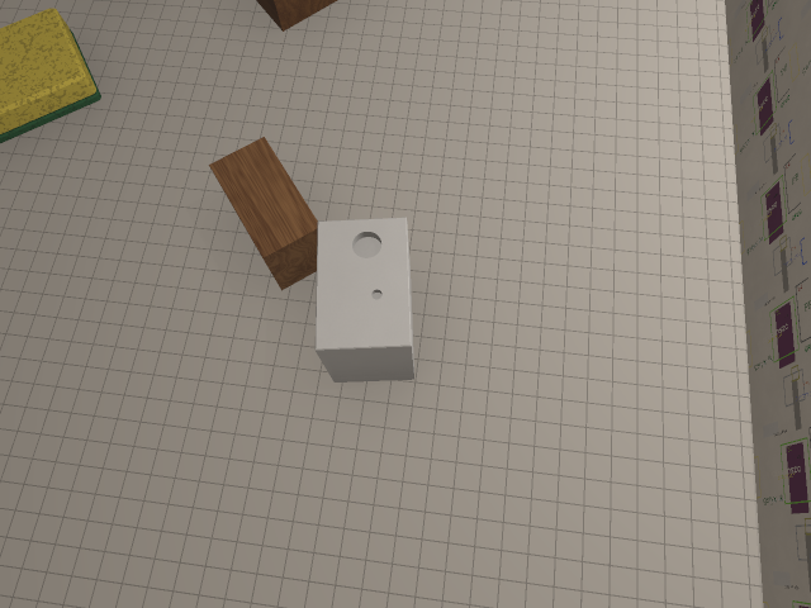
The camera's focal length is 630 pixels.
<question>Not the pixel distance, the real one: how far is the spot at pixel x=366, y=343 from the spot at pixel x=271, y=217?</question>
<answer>0.097 meters.</answer>
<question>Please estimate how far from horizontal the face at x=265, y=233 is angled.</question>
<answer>0 deg.</answer>
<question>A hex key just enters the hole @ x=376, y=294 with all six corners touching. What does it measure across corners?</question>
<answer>0.005 meters.</answer>
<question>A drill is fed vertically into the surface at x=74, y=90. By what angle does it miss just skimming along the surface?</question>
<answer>1 deg.</answer>
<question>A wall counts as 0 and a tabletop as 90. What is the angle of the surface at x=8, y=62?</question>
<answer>90 deg.</answer>
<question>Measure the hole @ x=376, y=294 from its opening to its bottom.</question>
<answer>0.004 meters.</answer>
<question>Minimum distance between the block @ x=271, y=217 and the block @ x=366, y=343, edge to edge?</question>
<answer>0.006 meters.</answer>
